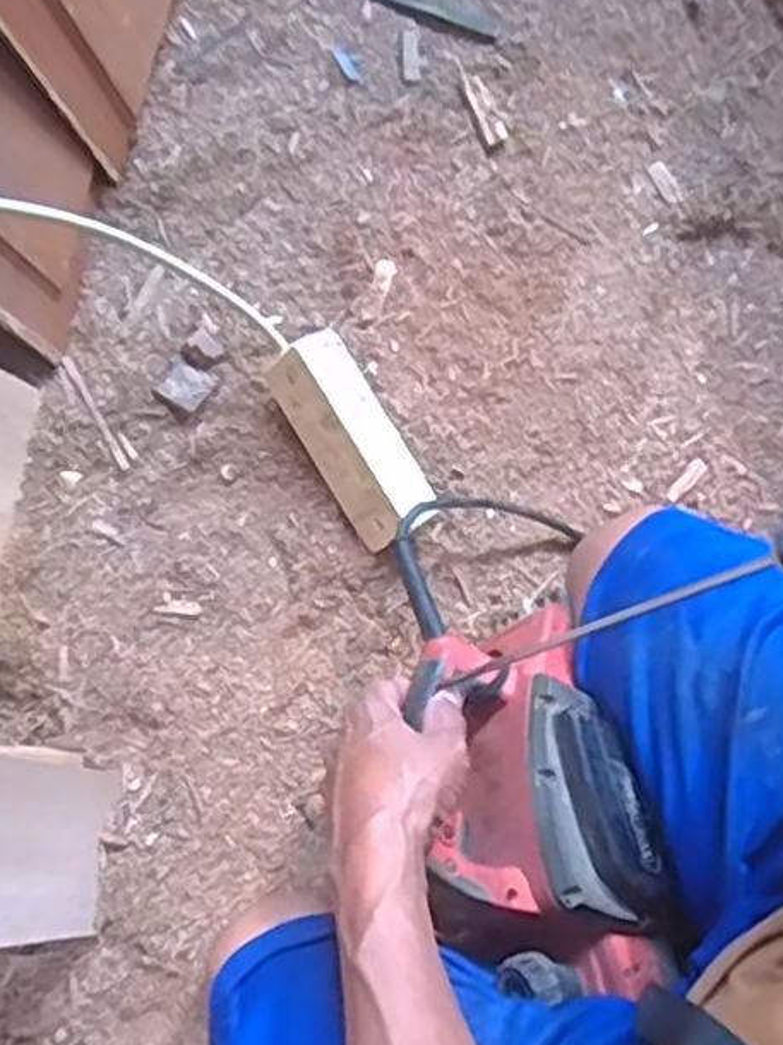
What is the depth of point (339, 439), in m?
0.713
